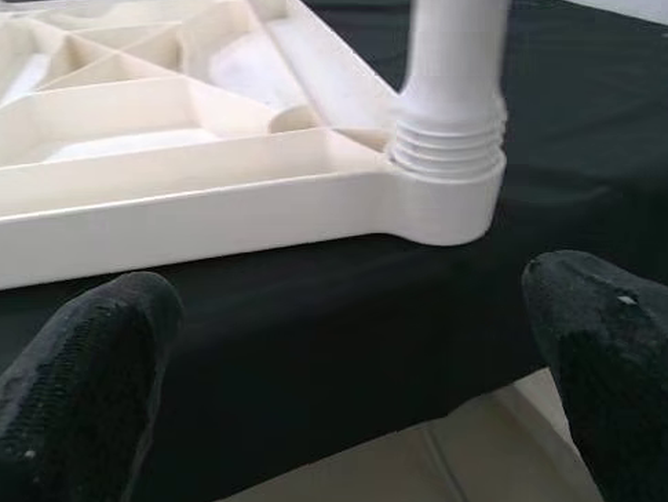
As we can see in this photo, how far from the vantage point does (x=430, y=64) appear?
23.8 centimetres

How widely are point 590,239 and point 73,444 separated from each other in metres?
0.280

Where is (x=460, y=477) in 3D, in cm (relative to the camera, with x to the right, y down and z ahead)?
(19.6, 35.0, 88.3)

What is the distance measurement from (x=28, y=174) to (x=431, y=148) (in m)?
0.187

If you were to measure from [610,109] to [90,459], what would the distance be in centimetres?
41.2

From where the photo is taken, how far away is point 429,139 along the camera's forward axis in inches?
9.78

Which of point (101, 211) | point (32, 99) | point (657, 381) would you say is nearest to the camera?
point (657, 381)

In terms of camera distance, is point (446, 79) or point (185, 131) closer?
point (446, 79)

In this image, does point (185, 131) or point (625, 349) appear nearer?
point (625, 349)

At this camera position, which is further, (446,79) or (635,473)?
(446,79)

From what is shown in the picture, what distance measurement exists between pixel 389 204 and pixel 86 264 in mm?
137

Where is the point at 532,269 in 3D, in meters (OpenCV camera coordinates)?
(0.035, 0.003, 0.100)

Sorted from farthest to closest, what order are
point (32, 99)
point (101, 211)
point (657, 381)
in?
1. point (32, 99)
2. point (101, 211)
3. point (657, 381)

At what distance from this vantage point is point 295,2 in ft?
1.825

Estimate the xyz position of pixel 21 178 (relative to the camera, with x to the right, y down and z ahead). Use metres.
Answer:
(-0.147, -0.034, 0.255)

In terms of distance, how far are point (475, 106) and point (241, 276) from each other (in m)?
0.127

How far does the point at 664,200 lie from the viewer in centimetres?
30.4

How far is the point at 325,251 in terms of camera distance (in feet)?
0.863

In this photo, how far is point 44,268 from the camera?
235 mm

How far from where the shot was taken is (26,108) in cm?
33.3

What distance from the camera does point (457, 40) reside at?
227 mm

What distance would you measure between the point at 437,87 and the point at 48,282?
0.622ft

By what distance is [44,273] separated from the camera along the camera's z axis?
0.777ft
